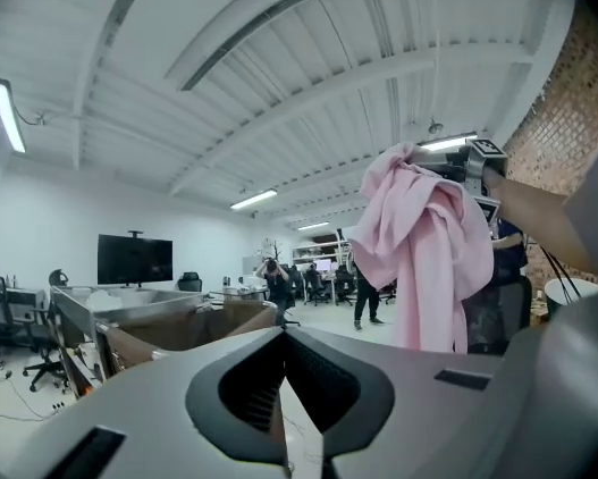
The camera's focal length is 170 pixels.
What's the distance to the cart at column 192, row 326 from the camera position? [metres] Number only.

0.47

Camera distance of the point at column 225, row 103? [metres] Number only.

1.50

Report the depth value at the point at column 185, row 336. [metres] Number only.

0.43

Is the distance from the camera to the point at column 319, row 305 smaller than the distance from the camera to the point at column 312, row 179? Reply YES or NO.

NO.

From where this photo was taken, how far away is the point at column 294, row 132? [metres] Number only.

2.15

